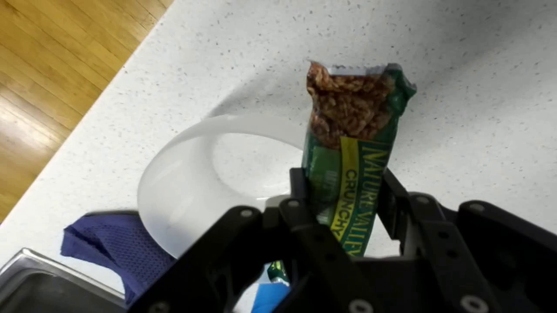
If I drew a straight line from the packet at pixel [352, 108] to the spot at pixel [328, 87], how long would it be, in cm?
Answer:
1.4
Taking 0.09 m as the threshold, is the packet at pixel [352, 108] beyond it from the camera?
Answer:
yes
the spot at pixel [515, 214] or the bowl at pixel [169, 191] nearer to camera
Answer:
bowl at pixel [169, 191]
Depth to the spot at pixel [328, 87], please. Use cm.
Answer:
13.9
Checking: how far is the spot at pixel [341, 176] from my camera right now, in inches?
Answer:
5.8
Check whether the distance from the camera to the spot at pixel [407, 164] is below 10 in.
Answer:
no
